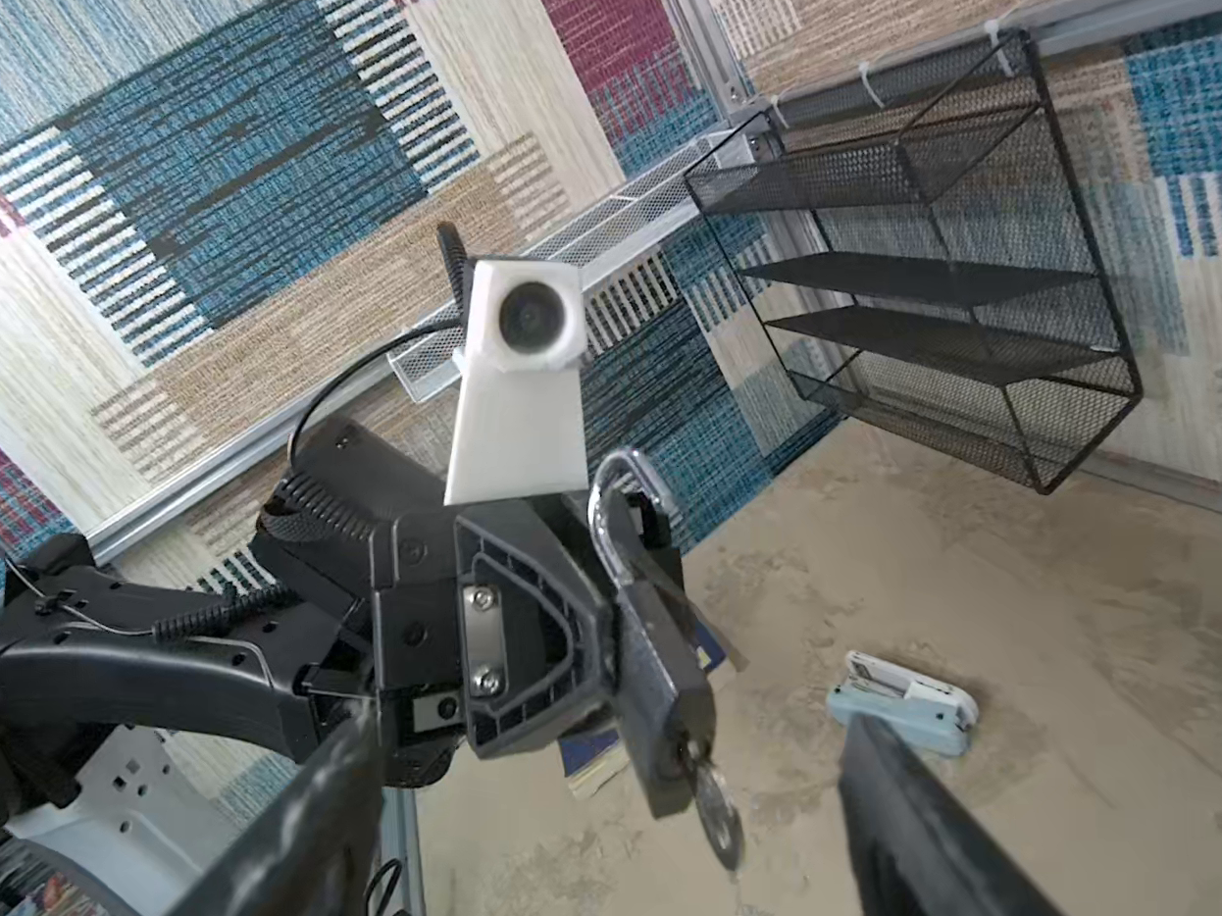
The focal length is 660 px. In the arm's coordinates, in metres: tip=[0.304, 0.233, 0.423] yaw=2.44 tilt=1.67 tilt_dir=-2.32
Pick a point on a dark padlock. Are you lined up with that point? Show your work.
Dark padlock: at (660, 683)
Going straight down, the gripper lands: below the picture
Error right in the picture: about 0.004 m
Error up in the picture: about 0.027 m
Picture right, in the arm's axes = (cos(yaw), sin(yaw)) = (cos(2.44), sin(2.44)) = (-0.764, 0.645)
Picture up, in the arm's axes = (-sin(yaw), cos(yaw)) = (-0.645, -0.764)
Move = error right * picture right + error up * picture up = 0.004 * (-0.764, 0.645) + 0.027 * (-0.645, -0.764) = (-0.020, -0.018) m
New position = tip + move = (0.304, 0.233) + (-0.020, -0.018) = (0.284, 0.215) m
Length of the move = sqrt((-0.020)^2 + (-0.018)^2) = 0.027 m
Lined up (within 0.02 m)? 0.027 >= 0.02, so no
